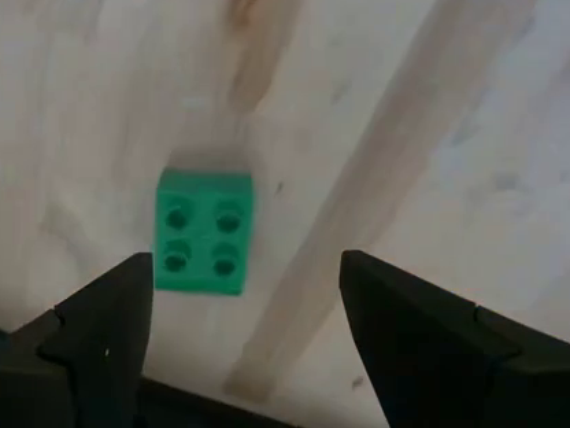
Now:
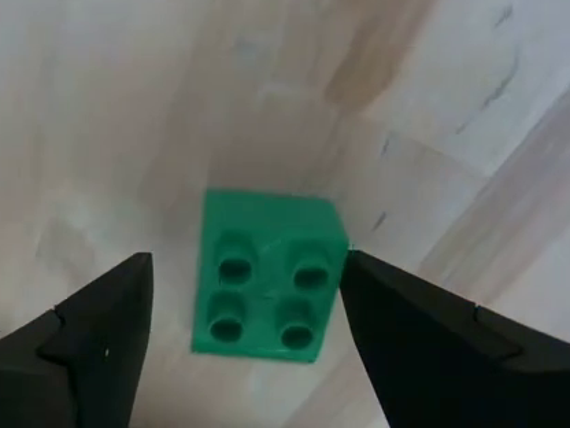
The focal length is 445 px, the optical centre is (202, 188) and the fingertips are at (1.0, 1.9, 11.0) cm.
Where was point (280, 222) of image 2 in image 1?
[209, 189]
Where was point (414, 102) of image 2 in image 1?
[288, 100]
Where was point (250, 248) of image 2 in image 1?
[188, 207]
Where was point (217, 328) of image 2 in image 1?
[168, 261]
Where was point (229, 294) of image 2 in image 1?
[177, 240]
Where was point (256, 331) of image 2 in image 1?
[197, 264]
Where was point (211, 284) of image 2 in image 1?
[165, 236]
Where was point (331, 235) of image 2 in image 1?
[244, 196]
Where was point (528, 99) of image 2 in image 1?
[366, 93]
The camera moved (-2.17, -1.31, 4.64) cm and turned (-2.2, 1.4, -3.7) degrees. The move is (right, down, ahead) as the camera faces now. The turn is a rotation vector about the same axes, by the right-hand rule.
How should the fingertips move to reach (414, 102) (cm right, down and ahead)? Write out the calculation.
Match in image 1: (288, 100)
Lens distortion: small
Corrected for the turn = (288, 100) rotated by (2.2, -1.4, 3.7) degrees = (283, 88)
Shift in x = 283 − 414 = -131 px
Pixels from centre = 283 − 202 = 81 px
Depth = (focal length × move right − pixels from centre × move ahead) ÷ shift = (445 × (-2.17) − 81 × 4.64) ÷ (-131) = (-965.65 − 375.84) ÷ (-131) = -1341.49 ÷ (-131) = 10.2 cm
Right of the camera = (x − centre x) × depth ÷ focal length = (414 − 202) × 10.2 ÷ 445 = 4.9 cm
Down from the camera = (y − centre y) × depth ÷ focal length = (102 − 188) × 10.2 ÷ 445 = -2.0 cm
Offset = (right, down, depth) − fingertips = (4.9, -2.0, 10.2) − (1.0, 1.9, 11.0) = (3.9, -3.9, -0.8) cm
Between the fingers? no
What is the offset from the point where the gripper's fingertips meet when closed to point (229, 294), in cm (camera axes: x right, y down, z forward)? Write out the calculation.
Match in image 1: (177, 240)
Lens distortion: small
Corrected for the turn = (177, 240) rotated by (2.2, -1.4, 3.7) degrees = (163, 221)
Shift in y = 221 − 294 = -73 px
Pixels from centre = 221 − 188 = 33 px
Depth = (focal length × move down − pixels from centre × move ahead) ÷ shift = (445 × (-1.31) − 33 × 4.64) ÷ (-73) = (-582.95 − 153.12) ÷ (-73) = -736.07 ÷ (-73) = 10.1 cm
Right of the camera = (x − centre x) × depth ÷ focal length = (229 − 202) × 10.1 ÷ 445 = 0.6 cm
Down from the camera = (y − centre y) × depth ÷ focal length = (294 − 188) × 10.1 ÷ 445 = 2.4 cm
Offset = (right, down, depth) − fingertips = (0.6, 2.4, 10.1) − (1.0, 1.9, 11.0) = (-0.4, 0.5, -0.9) cm
Between the fingers? yes
